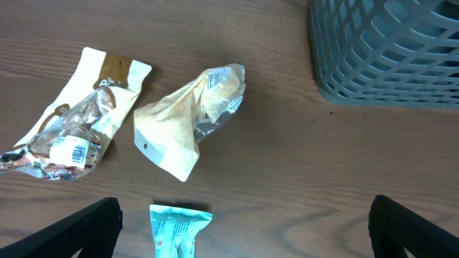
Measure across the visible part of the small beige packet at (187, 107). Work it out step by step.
True span ≈ 17.0 cm
Edges: (150, 160), (215, 68)
Span in the image = √((215 − 150)² + (160 − 68)²) = 113 px
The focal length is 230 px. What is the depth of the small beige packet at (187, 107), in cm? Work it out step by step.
Distance from the camera = focal length × true span ÷ span in the image = 230 × 17.0 ÷ 113 = 34.6 cm
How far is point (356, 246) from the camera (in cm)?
34.2
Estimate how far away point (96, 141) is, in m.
0.327
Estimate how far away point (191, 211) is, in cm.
32.0
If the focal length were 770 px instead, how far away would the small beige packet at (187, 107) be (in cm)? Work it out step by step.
Distance from the camera = focal length × true span ÷ span in the image = 770 × 17.0 ÷ 113 = 115.8 cm
